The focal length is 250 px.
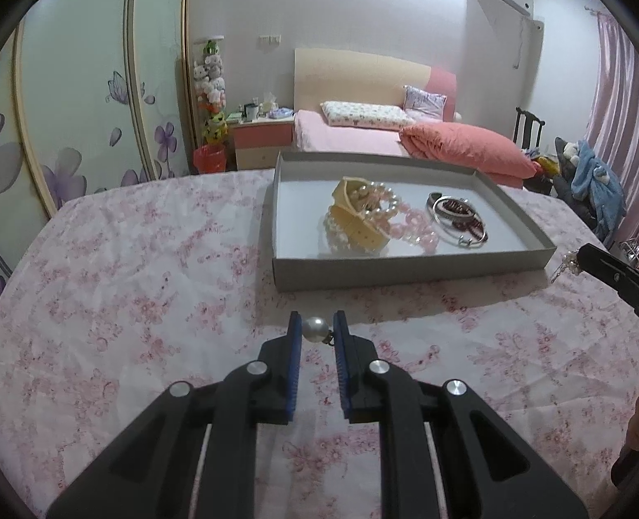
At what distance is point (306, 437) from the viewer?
117 millimetres

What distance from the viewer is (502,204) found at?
29.9 cm

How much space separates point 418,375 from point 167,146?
1824mm

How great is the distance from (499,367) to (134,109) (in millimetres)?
1605

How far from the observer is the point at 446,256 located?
180 millimetres

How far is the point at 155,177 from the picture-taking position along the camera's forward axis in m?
1.215

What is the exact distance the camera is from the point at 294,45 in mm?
1434

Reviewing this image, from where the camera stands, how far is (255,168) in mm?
1809

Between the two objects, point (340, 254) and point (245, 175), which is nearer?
point (340, 254)

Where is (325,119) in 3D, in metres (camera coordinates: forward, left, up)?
(1.629, -0.044, 1.006)

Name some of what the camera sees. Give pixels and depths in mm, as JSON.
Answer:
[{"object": "flower-print bench", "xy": [133, 277], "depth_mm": 189}, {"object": "shallow grey tray", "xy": [410, 273], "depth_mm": 191}, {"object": "pearl earring", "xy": [315, 329], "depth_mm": 118}, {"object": "cream hair clip", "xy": [352, 220], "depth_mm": 210}]

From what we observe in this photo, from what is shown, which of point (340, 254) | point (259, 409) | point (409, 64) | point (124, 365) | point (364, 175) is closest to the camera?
point (259, 409)

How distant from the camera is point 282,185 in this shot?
309mm

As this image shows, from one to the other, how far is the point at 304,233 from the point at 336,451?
18.7 centimetres

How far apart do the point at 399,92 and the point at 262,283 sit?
2.199 m

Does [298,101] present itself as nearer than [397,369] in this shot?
No

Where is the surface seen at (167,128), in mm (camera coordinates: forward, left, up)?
(1313, 1021, 879)

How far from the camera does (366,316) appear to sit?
179 mm
